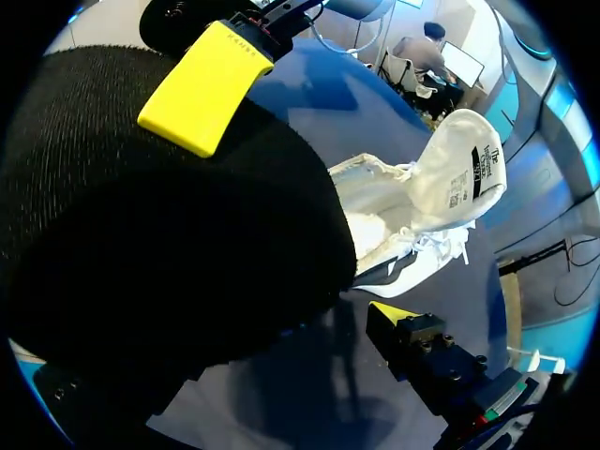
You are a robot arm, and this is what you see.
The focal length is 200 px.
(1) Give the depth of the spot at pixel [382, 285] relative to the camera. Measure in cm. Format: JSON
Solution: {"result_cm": 17.7}
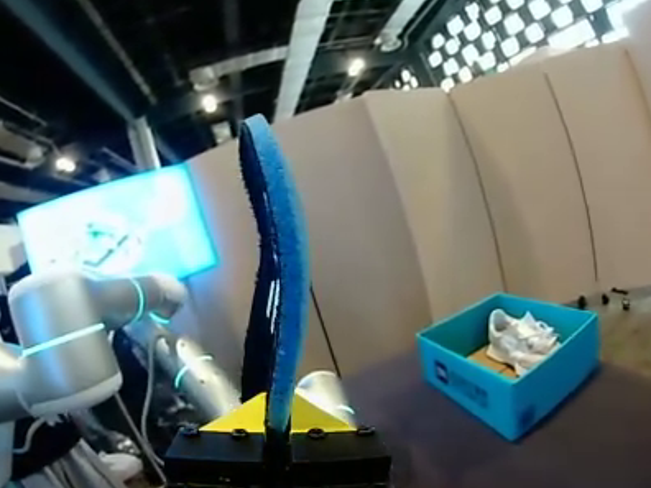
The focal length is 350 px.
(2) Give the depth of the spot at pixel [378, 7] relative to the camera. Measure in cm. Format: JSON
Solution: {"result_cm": 467.9}
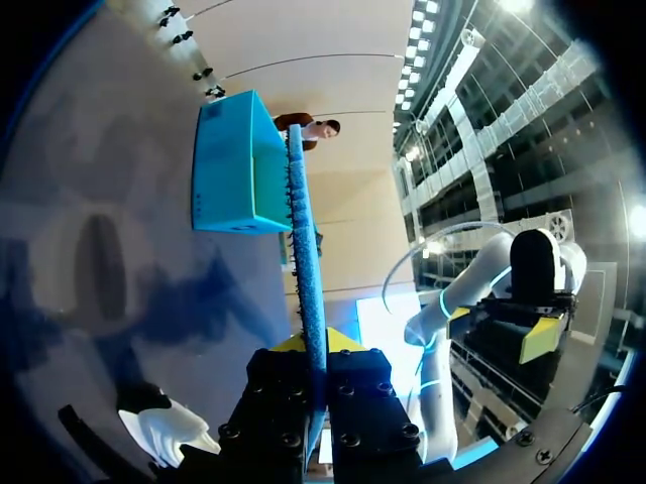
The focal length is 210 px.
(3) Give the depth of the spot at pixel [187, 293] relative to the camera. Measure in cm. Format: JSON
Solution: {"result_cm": 33.5}
